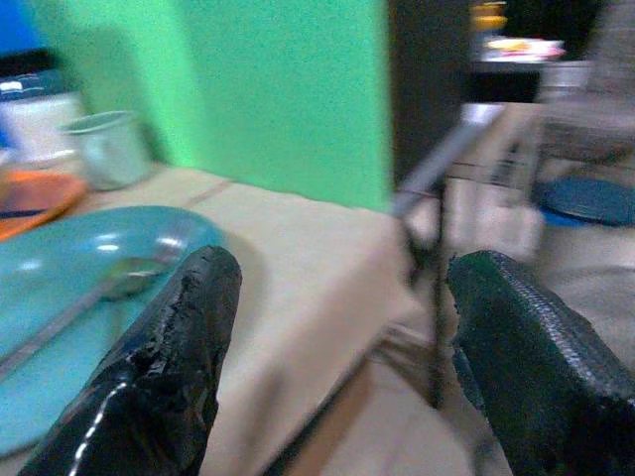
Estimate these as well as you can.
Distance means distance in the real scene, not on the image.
Point 126,115 and point 359,451 are 78 cm apart.
Out of point 444,458 and point 326,290, closest to the camera is point 326,290.
Point 359,451 appears at a camera distance of 85 cm.
Point 126,115 sits 49 cm from the camera.
Looking at point 290,344 and point 164,456, what sits nearer the lens is point 164,456.
